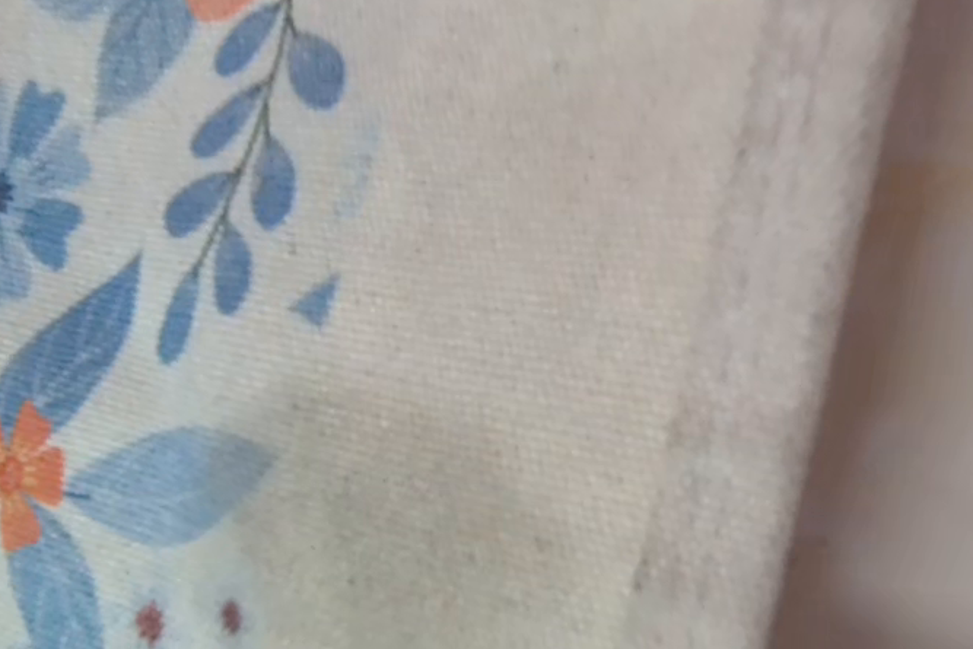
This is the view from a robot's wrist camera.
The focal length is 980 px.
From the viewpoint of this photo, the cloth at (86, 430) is 12.9 cm away.
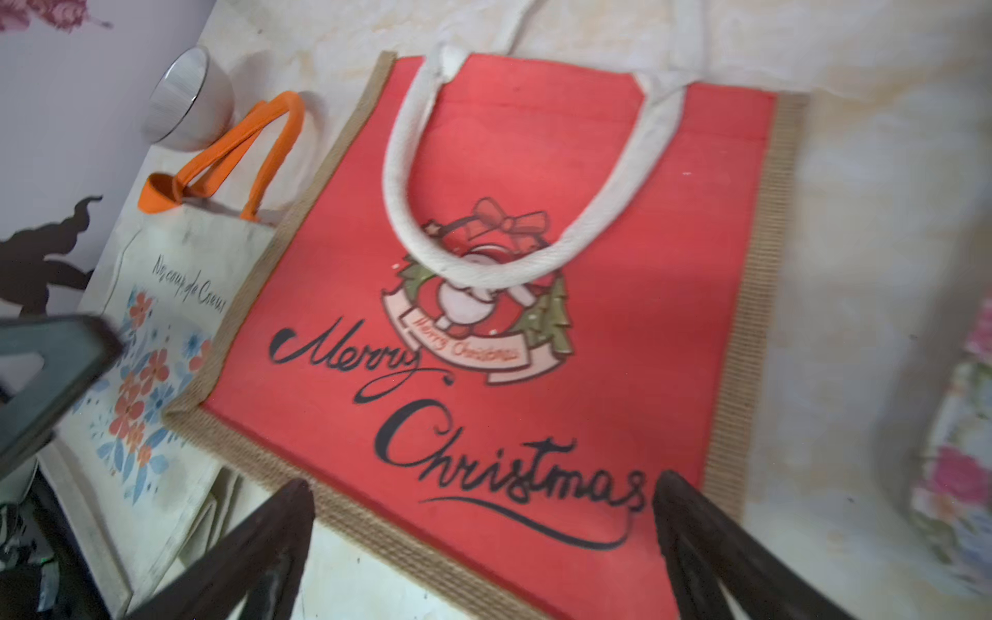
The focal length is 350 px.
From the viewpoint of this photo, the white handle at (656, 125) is 18.6 cm away.
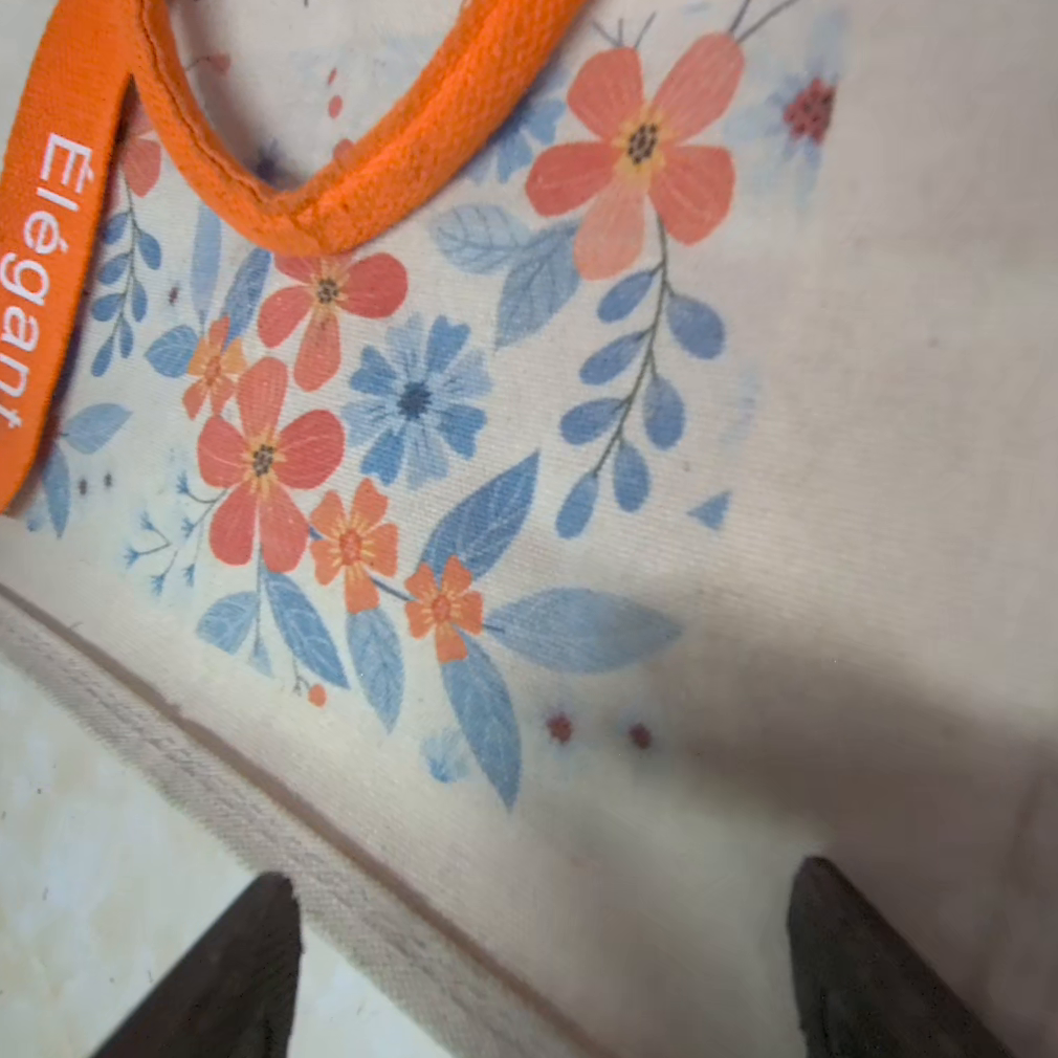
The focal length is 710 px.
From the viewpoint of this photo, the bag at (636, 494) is 11.7 cm away.
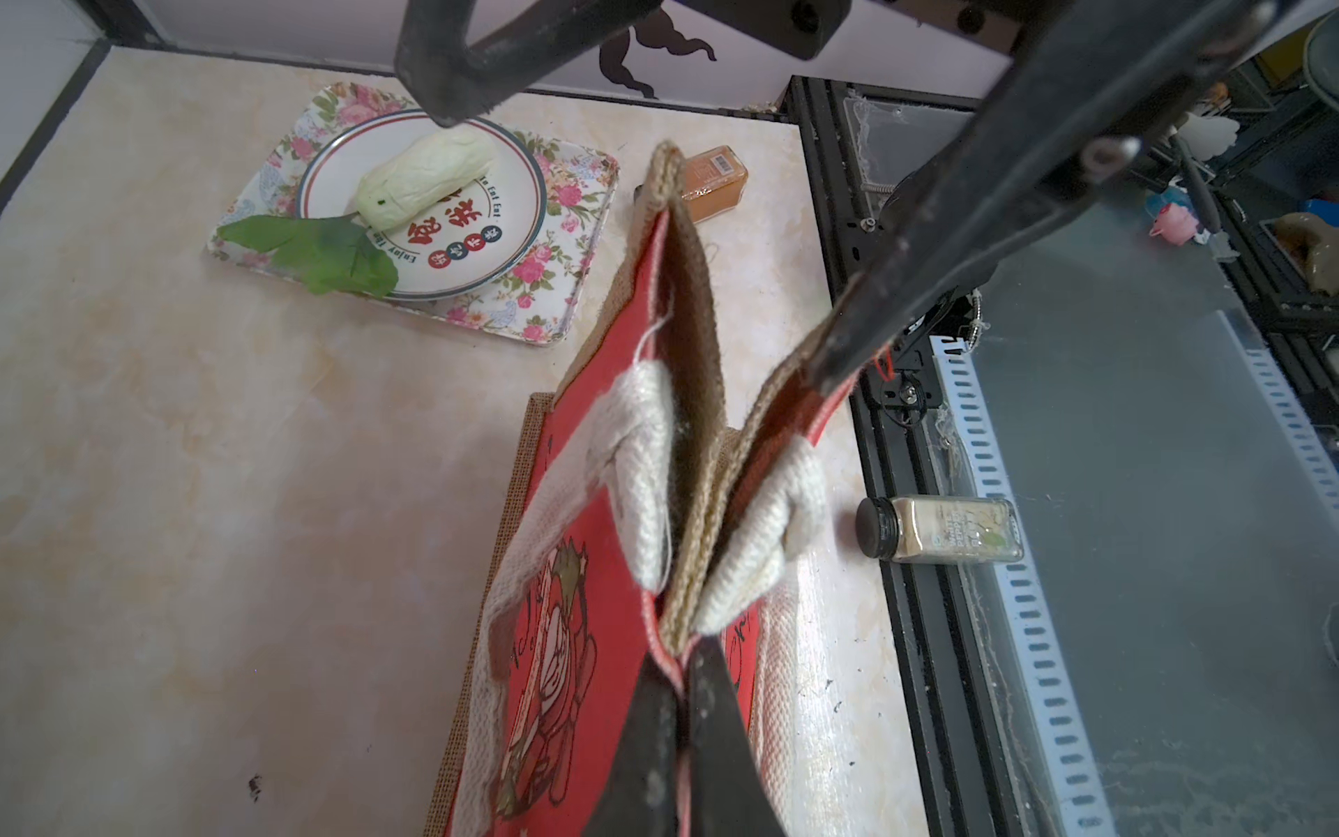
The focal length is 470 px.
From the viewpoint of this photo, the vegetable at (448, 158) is 39.6 cm away.
